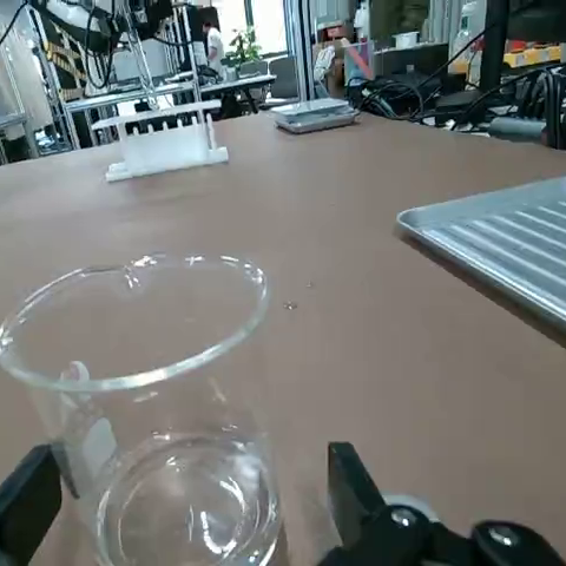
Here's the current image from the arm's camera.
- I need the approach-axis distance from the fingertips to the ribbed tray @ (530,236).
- 199 mm.
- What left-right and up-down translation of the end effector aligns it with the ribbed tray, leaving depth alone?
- 241 mm right; 69 mm up.
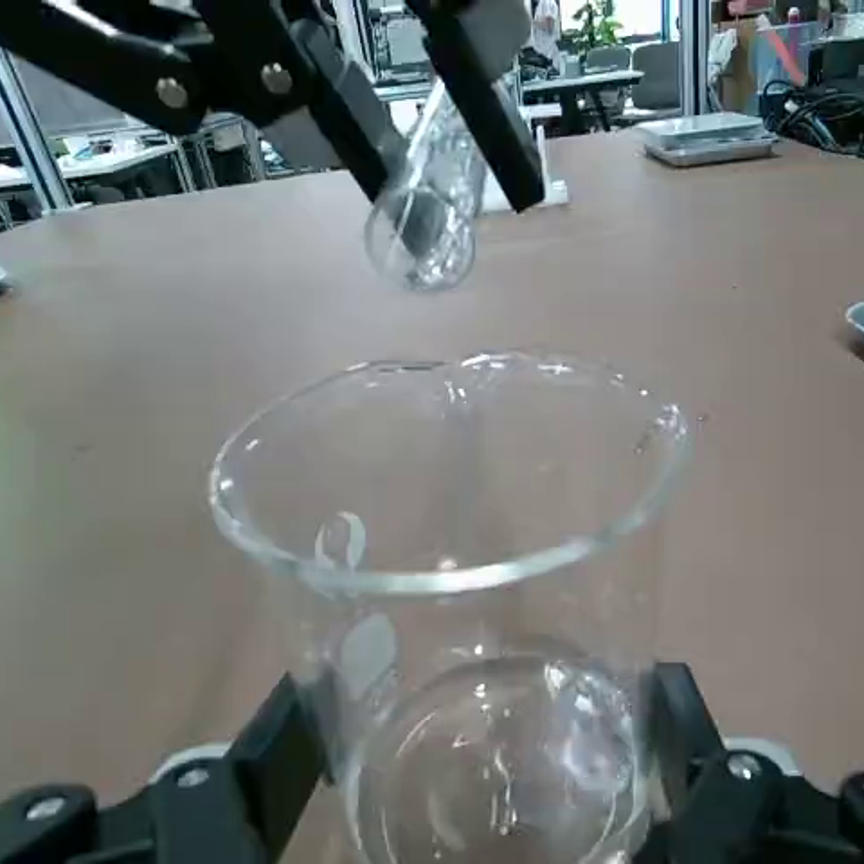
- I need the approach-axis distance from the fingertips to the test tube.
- 41 mm.
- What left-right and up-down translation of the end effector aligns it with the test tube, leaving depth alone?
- 22 mm left; 106 mm up.
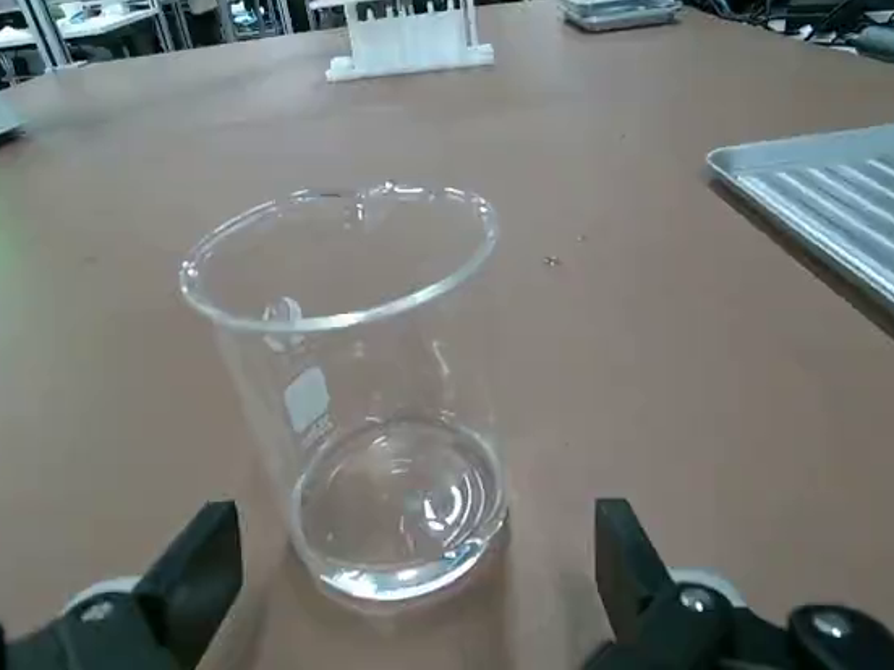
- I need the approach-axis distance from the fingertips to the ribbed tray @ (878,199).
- 205 mm.
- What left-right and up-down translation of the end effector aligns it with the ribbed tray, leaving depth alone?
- 244 mm right; 79 mm up.
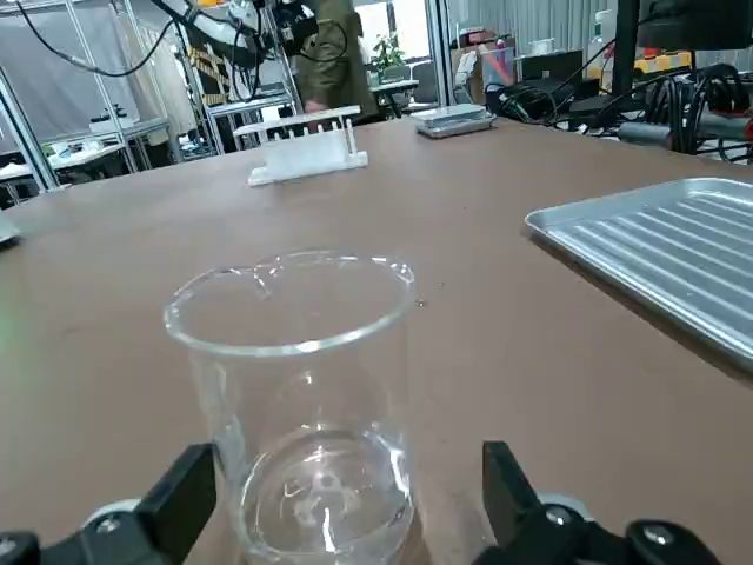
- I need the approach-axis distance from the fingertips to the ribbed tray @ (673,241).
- 201 mm.
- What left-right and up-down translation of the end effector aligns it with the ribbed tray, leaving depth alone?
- 234 mm right; 65 mm up.
